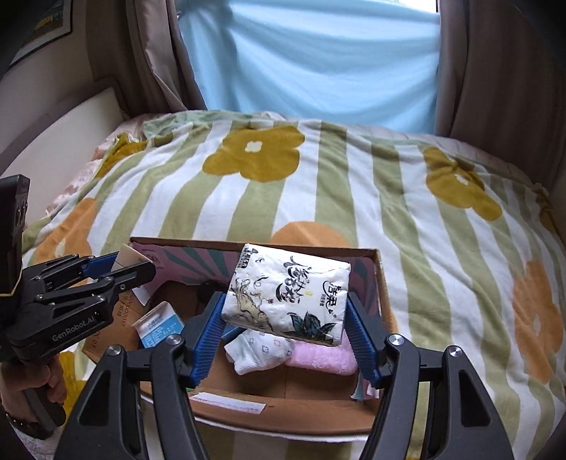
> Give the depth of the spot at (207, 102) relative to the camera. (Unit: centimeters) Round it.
86 cm
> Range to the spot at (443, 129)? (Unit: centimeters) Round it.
59 cm
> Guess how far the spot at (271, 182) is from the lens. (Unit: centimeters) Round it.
43 cm
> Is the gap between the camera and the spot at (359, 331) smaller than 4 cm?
no
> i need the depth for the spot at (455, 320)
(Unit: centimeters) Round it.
22 cm
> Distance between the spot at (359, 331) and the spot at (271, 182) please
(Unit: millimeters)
387 mm
